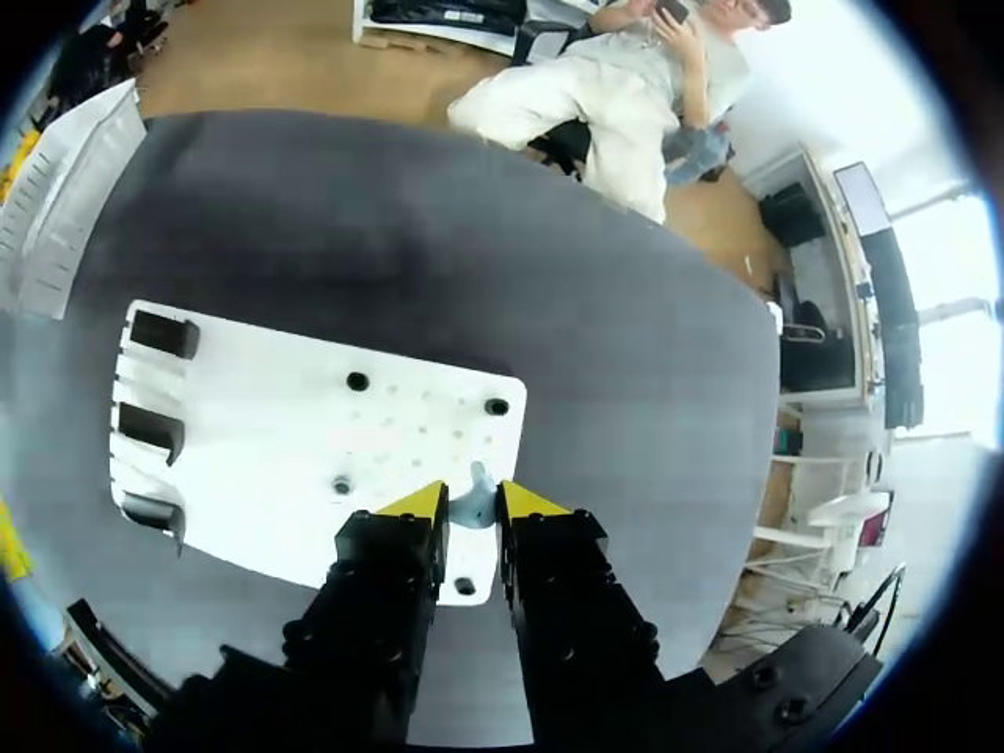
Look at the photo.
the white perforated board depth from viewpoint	165 mm
